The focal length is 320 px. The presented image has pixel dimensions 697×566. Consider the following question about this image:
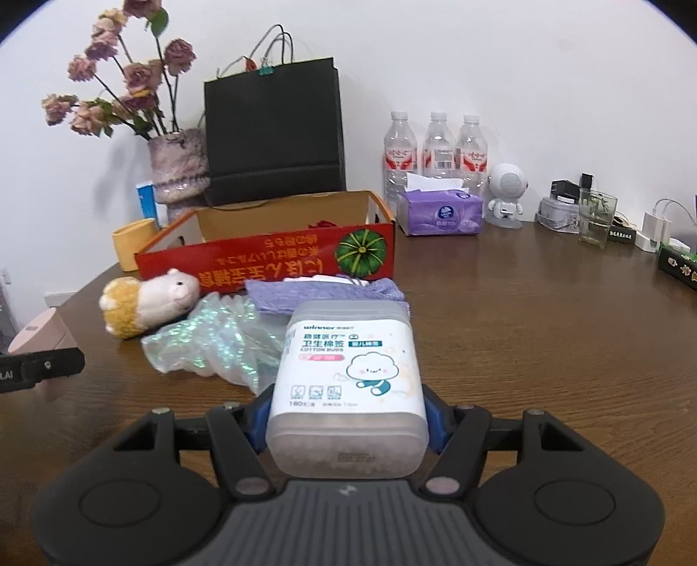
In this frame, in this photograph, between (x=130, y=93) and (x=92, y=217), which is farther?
(x=92, y=217)

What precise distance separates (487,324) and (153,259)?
0.390 metres

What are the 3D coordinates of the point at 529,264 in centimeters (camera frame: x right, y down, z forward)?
(26.6, -7.4, 41.9)

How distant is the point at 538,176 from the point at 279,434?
29.51 inches

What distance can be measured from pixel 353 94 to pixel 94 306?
2.009 ft

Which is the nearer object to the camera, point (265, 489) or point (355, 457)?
point (265, 489)

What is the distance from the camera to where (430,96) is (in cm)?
53.4

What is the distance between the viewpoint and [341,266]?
37.3cm

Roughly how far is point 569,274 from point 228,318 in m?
0.442

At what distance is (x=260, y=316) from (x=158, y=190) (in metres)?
0.535

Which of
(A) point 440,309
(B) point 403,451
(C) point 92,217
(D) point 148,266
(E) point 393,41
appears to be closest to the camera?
(B) point 403,451

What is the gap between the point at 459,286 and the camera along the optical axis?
36.6cm

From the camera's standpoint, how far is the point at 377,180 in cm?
64.1

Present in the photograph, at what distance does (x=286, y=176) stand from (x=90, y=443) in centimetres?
50.4

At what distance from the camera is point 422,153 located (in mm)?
567

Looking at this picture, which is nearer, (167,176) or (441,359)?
(441,359)

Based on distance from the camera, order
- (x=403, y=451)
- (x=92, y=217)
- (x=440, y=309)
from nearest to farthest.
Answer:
(x=403, y=451) → (x=440, y=309) → (x=92, y=217)

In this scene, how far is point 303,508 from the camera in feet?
0.163

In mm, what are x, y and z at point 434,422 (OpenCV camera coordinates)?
(29, 36, 102)

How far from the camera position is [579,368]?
22.7 cm

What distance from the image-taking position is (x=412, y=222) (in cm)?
51.4

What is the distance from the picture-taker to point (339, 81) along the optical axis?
1.748ft

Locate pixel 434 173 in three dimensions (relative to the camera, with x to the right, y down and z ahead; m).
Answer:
(0.165, -0.272, 0.569)
